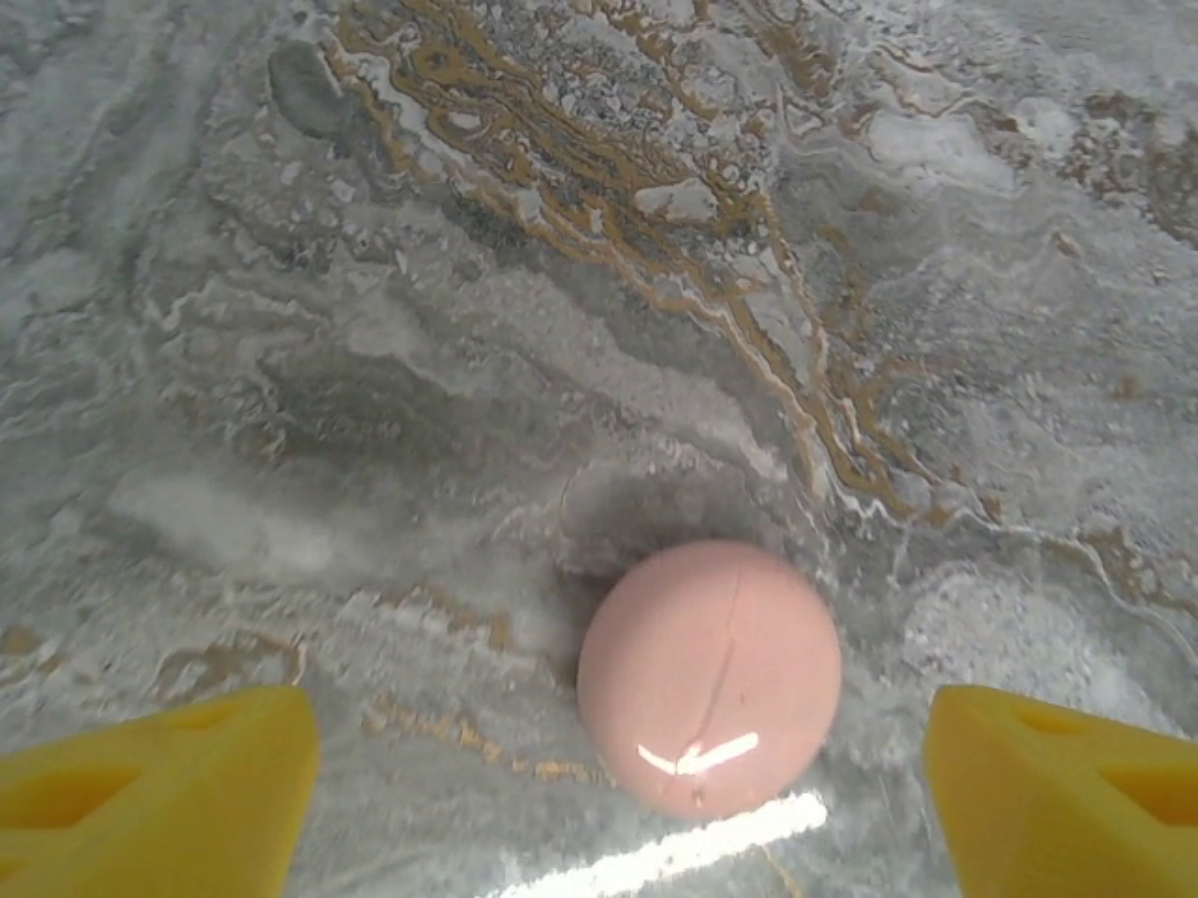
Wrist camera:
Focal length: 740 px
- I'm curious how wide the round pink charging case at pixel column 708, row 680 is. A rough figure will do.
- 0.05 m
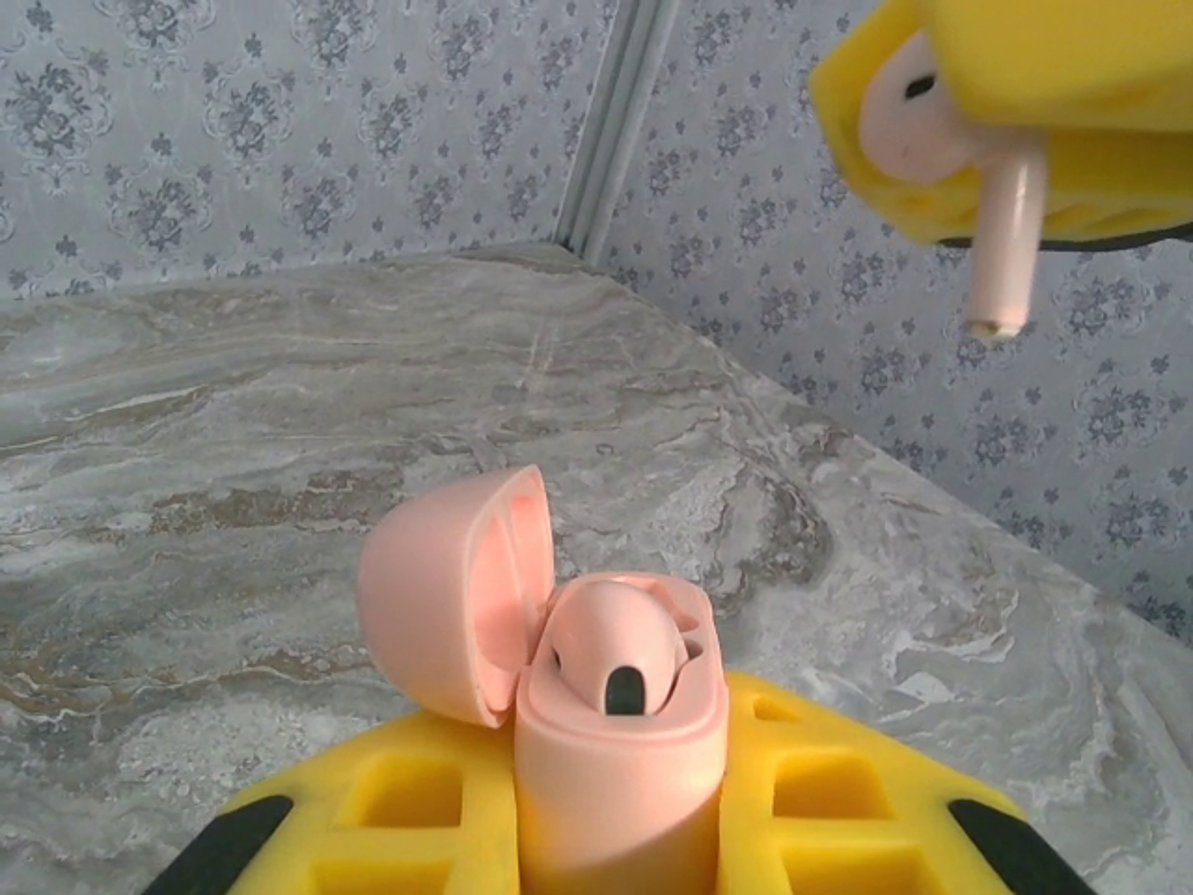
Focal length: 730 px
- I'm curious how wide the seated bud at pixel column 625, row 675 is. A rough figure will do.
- 0.01 m
